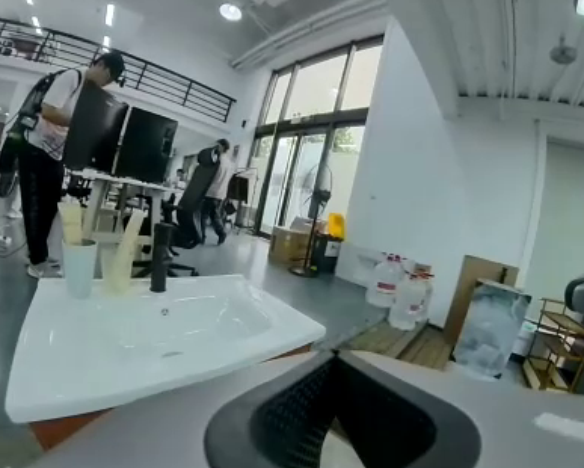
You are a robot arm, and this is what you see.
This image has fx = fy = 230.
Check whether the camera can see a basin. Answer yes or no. yes
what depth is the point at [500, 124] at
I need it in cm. about 180 cm
